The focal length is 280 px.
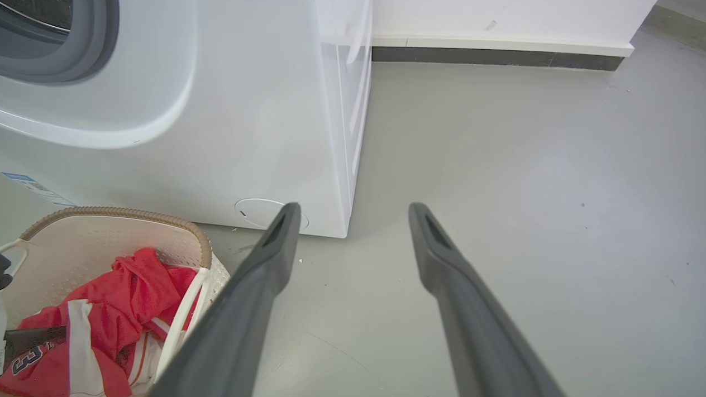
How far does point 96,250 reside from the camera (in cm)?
43.8

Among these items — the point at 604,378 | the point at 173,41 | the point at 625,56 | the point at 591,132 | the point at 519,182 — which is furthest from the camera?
the point at 625,56

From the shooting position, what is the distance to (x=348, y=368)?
39.3 cm

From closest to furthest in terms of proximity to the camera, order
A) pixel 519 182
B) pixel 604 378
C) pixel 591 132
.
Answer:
pixel 604 378 → pixel 519 182 → pixel 591 132

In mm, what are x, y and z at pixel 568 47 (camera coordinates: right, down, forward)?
(564, -396, 691)

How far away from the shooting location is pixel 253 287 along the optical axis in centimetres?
7.0

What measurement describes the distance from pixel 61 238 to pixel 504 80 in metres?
0.994

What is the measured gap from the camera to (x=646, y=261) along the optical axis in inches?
17.82

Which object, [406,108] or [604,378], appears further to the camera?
[406,108]

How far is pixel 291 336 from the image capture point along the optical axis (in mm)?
419

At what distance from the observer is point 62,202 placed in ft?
1.666

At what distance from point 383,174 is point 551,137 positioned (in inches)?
15.71

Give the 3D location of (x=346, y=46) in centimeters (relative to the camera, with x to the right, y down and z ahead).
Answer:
(-0.8, -17.0, 30.1)

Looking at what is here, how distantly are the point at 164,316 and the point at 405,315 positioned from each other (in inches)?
14.21

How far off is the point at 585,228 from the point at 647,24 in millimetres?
948

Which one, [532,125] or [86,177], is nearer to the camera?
[86,177]

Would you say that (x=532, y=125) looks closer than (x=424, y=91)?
Yes

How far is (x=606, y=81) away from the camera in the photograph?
0.712m

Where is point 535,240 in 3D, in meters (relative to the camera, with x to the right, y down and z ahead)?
(0.324, 0.075, 0.485)

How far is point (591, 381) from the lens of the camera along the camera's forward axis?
0.366m

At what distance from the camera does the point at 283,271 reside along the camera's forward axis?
0.279ft

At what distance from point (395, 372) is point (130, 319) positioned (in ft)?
1.214

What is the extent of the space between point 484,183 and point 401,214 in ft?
0.611
